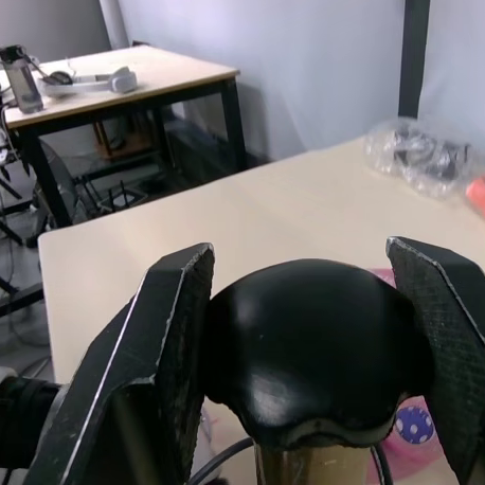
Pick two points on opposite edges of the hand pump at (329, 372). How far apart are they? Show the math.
True span ~ 4.2 cm
Edge pixels: (202, 372), (432, 372)
Apparent span = 432 - 202 = 230 px
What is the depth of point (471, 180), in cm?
65.5
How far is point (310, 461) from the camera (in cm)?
8.0
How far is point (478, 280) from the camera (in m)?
0.070
